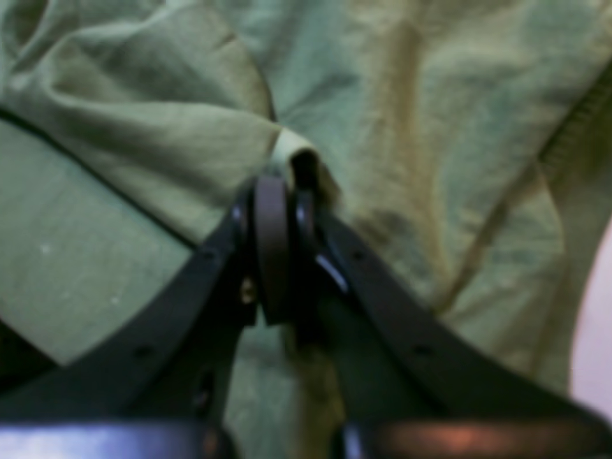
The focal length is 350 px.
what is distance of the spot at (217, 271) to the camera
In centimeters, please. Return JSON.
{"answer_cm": 7.6}
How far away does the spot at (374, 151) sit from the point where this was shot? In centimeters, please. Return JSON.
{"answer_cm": 11.8}
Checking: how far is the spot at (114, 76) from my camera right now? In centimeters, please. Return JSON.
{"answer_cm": 14.0}
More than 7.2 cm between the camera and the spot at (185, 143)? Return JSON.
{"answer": true}
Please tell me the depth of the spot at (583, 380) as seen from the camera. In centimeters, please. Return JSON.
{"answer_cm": 12.2}
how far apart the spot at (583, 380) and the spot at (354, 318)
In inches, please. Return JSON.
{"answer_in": 4.0}
